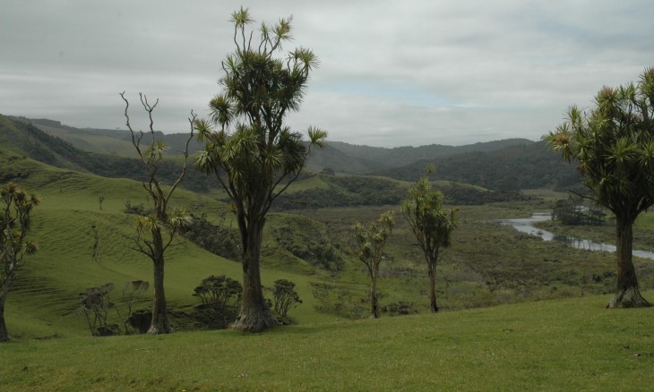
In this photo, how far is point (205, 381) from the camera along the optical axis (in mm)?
13188

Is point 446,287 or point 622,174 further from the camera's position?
point 446,287

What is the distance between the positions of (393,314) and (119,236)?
3605 cm

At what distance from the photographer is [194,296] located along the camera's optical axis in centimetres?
4512

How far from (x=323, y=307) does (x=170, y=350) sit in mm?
32584

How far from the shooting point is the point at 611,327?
1588 centimetres

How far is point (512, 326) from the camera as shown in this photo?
1798 centimetres

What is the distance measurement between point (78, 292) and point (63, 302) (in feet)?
5.69

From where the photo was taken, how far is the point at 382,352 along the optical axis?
598 inches

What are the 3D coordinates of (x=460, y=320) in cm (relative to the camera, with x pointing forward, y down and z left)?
(2073, 535, -573)

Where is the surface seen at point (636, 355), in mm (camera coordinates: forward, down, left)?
(12711, 4197, -8124)

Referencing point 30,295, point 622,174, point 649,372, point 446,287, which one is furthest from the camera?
point 446,287

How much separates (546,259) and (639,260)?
39.2 feet

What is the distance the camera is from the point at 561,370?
12.0 meters

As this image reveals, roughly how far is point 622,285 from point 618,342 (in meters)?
6.59

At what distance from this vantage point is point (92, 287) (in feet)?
140

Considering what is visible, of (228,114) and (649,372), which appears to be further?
(228,114)

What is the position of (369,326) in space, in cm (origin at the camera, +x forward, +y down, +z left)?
(2114, 569, -186)

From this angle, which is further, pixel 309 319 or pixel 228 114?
pixel 309 319

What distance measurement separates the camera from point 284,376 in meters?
13.1

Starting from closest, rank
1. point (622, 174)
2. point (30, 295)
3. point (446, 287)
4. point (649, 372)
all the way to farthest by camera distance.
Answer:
1. point (649, 372)
2. point (622, 174)
3. point (30, 295)
4. point (446, 287)

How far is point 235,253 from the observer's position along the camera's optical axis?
7319 centimetres

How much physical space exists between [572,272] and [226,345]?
2141 inches
